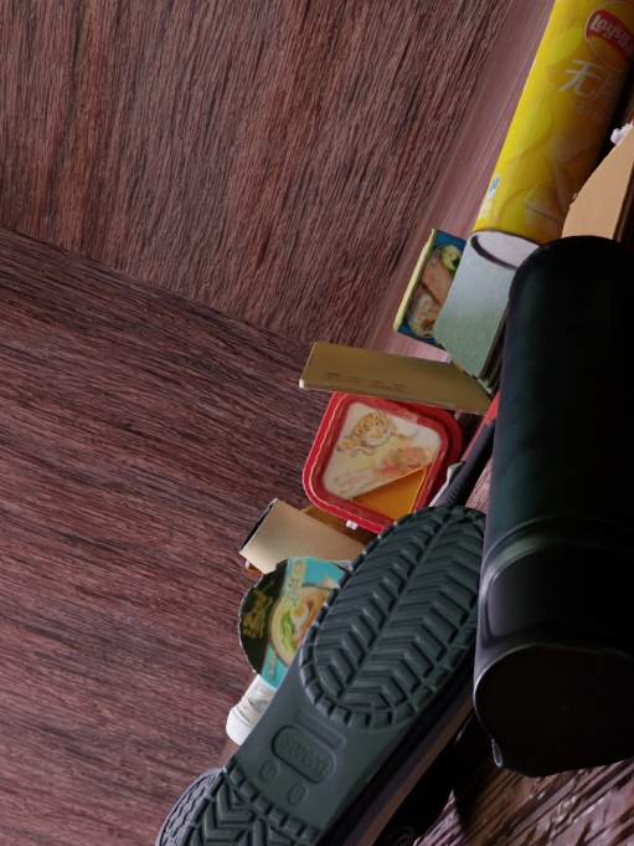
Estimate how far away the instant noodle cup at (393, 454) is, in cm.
97.4
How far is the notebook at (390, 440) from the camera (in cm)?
115.1
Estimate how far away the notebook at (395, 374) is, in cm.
93.1
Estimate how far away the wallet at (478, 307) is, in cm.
92.0
